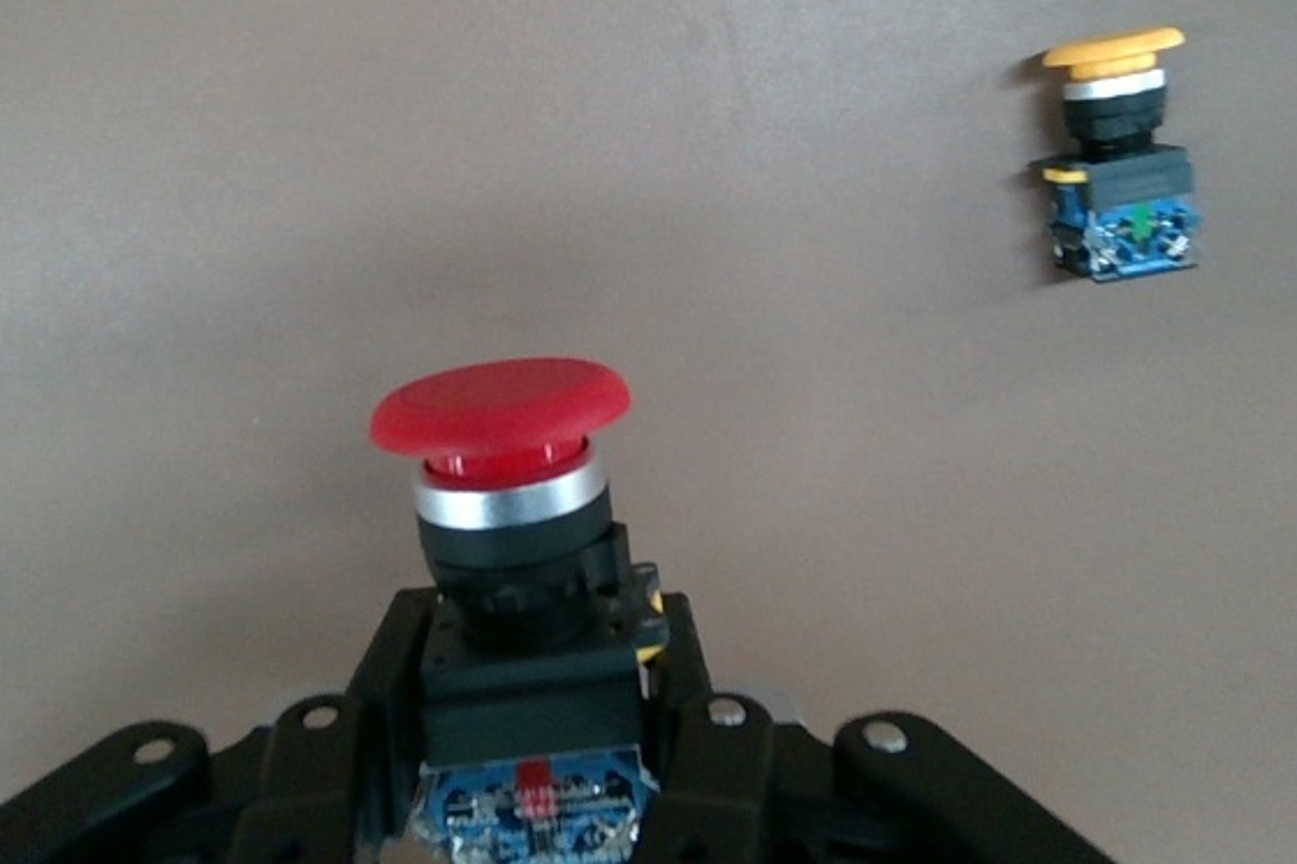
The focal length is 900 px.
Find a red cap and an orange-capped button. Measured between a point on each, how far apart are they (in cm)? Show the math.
Red cap: pixel (501, 406), depth ≈ 13.1 cm
Orange-capped button: pixel (1117, 158), depth ≈ 28.2 cm
Difference across the image ≈ 18.9 cm
Depth difference = 28.2 − 13.1 = 15.1 cm
Distance = √(difference across the image² + depth difference²) = √(18.9² + 15.1²) = 24.2 cm
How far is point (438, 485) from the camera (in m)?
0.13
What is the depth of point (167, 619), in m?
0.35
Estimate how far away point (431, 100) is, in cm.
31.0
